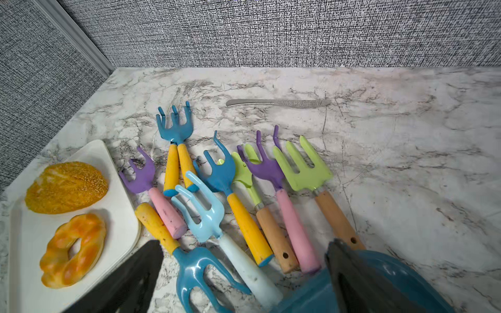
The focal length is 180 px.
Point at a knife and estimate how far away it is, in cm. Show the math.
Pixel: (276, 103)
Opposite edges: (225, 103), (330, 104)
Apparent span = √((330 - 225)² + (104 - 103)²) = 105 px
Actual span ≈ 23.1 cm
Depth = focal length · actual span / apparent span = 180 · 23.1 / 105 = 39.6 cm
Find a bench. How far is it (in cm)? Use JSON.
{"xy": [406, 163], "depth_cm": 26.7}
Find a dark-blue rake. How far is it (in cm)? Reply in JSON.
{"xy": [193, 262], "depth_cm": 25.5}
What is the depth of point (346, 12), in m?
0.343
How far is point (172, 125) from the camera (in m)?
0.433
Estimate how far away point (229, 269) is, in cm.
25.4
